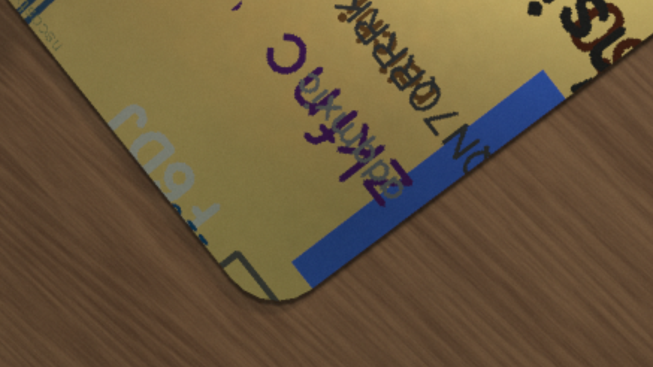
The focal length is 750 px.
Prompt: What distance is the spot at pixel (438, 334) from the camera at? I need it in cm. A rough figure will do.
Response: 18 cm

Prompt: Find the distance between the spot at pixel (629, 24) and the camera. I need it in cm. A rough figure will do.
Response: 16 cm

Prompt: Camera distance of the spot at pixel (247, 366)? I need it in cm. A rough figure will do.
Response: 19 cm

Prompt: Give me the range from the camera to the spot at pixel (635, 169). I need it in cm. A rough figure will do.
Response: 17 cm

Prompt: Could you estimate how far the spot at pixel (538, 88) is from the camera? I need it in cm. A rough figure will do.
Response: 17 cm

